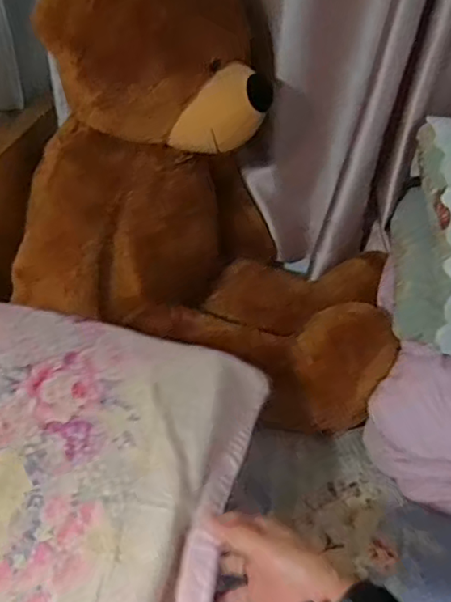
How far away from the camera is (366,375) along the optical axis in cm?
95.4

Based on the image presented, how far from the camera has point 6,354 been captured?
2.364 feet

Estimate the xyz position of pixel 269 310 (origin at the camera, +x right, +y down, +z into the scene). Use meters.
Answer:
(0.082, 0.017, 1.104)

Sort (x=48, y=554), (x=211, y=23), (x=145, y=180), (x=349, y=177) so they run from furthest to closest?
1. (x=349, y=177)
2. (x=145, y=180)
3. (x=211, y=23)
4. (x=48, y=554)

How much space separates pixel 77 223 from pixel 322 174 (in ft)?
1.683

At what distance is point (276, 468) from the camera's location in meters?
0.964

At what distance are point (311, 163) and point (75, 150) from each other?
482 mm

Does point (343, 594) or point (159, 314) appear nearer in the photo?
point (343, 594)

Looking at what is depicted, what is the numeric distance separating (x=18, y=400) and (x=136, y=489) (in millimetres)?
173

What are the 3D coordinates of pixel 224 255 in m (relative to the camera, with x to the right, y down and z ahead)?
(-0.003, -0.090, 1.156)

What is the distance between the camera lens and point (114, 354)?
761 mm

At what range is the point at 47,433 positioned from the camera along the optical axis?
61.8 centimetres

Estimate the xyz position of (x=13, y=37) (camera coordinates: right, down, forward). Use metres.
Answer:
(-0.366, -0.454, 0.995)

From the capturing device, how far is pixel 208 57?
2.791 feet

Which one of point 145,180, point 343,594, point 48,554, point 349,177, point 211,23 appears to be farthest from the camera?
point 349,177

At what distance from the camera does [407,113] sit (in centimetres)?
100.1

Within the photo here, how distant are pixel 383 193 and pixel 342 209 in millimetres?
84

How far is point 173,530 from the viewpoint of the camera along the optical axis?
54.4 cm

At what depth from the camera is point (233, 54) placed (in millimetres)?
880

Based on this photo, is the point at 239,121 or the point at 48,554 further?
the point at 239,121

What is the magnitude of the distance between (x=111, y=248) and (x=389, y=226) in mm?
522

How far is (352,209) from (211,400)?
586mm

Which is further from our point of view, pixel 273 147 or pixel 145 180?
pixel 273 147
